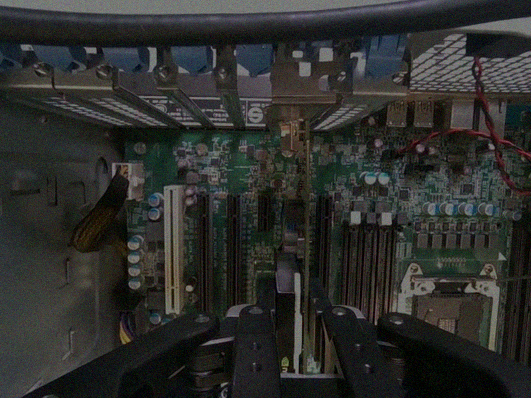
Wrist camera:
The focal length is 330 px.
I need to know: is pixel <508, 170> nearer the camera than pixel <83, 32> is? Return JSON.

{"result": false}

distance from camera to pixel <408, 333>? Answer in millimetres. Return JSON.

{"result_mm": 96}

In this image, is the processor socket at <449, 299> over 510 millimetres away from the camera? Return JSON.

{"result": false}

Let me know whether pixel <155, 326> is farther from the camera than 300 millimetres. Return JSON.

{"result": false}

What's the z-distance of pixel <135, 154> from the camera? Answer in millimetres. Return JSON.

{"result_mm": 222}

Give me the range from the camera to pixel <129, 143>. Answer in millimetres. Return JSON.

{"result_mm": 221}

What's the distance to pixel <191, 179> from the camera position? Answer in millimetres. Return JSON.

{"result_mm": 222}

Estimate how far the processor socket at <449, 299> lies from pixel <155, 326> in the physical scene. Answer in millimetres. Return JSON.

{"result_mm": 211}

